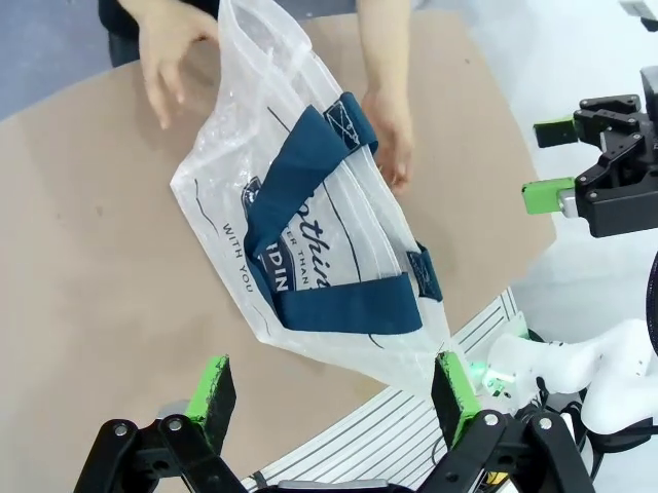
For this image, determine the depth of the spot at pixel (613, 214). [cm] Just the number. 15.3
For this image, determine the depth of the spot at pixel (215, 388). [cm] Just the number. 11.7
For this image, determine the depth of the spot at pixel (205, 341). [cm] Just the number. 45.4
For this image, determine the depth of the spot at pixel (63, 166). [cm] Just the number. 38.0
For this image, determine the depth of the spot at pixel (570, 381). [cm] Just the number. 66.0
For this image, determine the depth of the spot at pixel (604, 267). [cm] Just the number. 96.1
